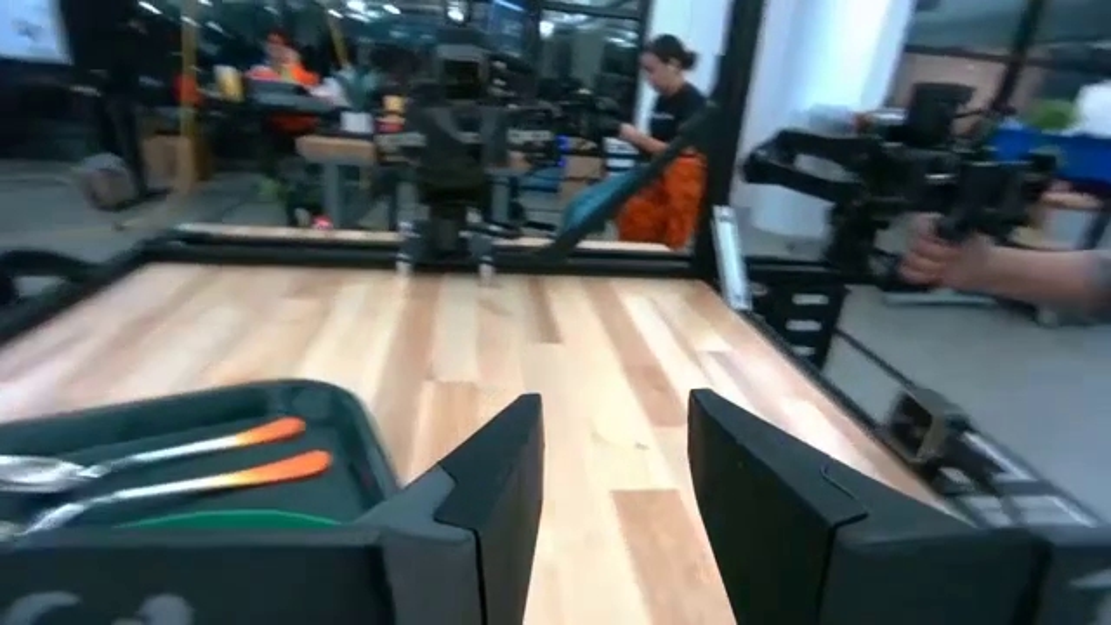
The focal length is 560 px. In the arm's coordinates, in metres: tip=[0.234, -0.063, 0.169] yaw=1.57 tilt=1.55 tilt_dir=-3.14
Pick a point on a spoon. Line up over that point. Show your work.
Spoon: at (32, 474)
Spot straight below the gripper: below the image
Error right in the image ≈ -0.303 m
Error up in the image ≈ 0.173 m
Image right, in the arm's axes = (cos(yaw), sin(yaw)) = (cos(1.57), sin(1.57)) = (0.001, 1.000)
Image up, in the arm's axes = (-sin(yaw), cos(yaw)) = (-1.000, 0.001)
Move = error right × image right + error up × image up = -0.303 × (0.001, 1.000) + 0.173 × (-1.000, 0.001) = (-0.173, -0.303) m
Target = tip + move = (0.234, -0.063) + (-0.173, -0.303) = (0.061, -0.366) m
Length of the move = √((-0.173)² + (-0.303)²) = 0.349 m
Lined up already (within 0.02 m)? 0.349 ≥ 0.02, so no
